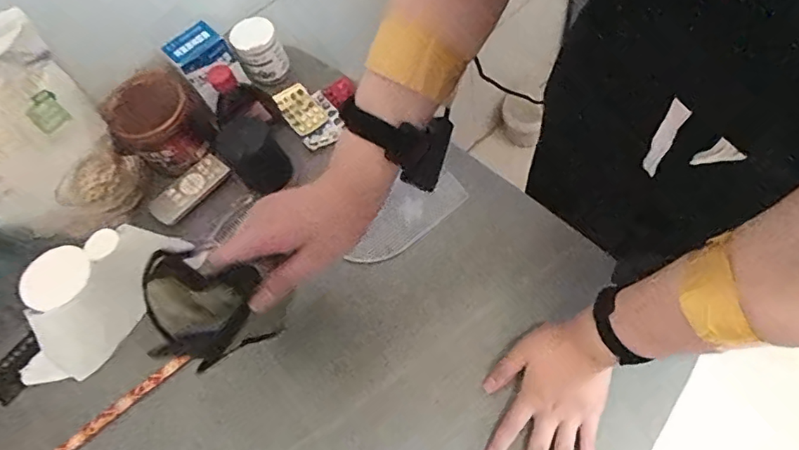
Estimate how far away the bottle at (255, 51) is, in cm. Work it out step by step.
Edge pixels: (243, 19), (278, 83)
Physical size across the line of sight ≈ 10.4 cm
Apparent size = √((278 - 243)² + (83 - 19)²) = 73 px
Focal length ≈ 520 px
Distance = focal length · physical size / apparent size = 520 · 10.4 / 73 = 74.1 cm
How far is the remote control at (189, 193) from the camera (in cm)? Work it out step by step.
Edge pixels: (155, 218), (222, 161)
Physical size across the line of sight ≈ 11.7 cm
Apparent size = √((222 - 155)² + (218 - 161)²) = 88 px
Distance = focal length · physical size / apparent size = 520 · 11.7 / 88 = 69.1 cm
